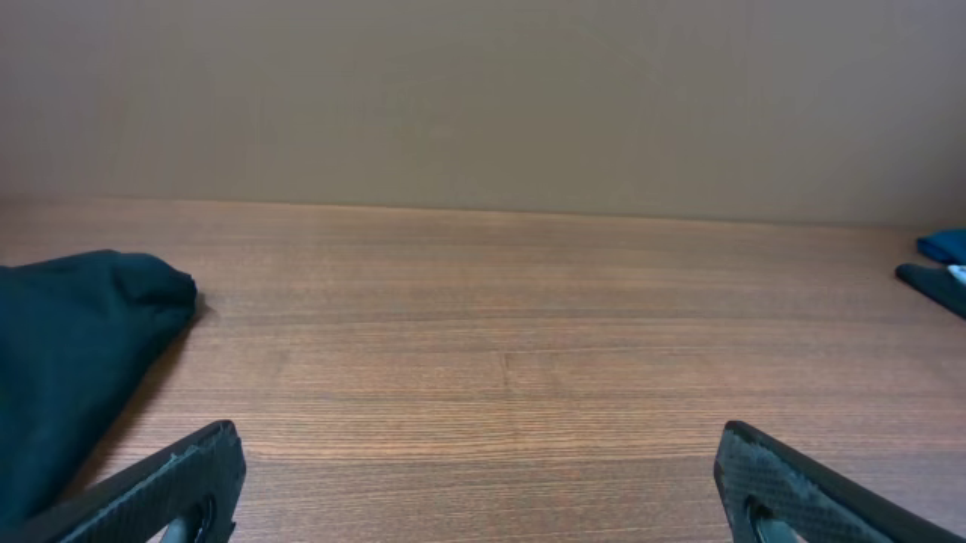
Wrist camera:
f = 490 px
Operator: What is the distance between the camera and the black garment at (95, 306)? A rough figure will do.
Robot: 33 centimetres.
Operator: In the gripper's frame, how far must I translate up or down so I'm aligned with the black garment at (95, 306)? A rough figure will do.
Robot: Down 9 centimetres.
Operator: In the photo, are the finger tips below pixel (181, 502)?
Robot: No.
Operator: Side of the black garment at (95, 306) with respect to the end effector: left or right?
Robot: Left.
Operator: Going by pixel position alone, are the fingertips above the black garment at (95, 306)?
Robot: No.
